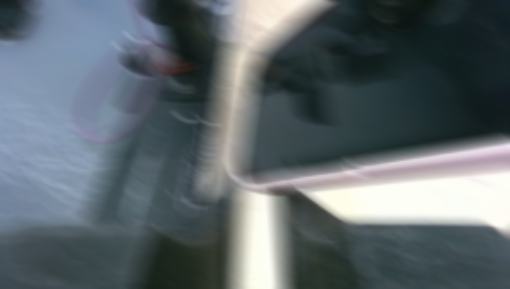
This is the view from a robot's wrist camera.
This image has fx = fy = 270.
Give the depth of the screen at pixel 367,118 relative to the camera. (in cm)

7.7cm

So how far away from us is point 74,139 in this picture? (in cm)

34.4cm

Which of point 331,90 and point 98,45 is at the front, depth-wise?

point 331,90

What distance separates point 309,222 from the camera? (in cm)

7.8cm

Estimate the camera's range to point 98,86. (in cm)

39.6cm

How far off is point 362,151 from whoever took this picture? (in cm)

7.5cm

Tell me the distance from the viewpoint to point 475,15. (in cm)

6.2cm

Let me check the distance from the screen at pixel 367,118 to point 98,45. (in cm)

50.7cm

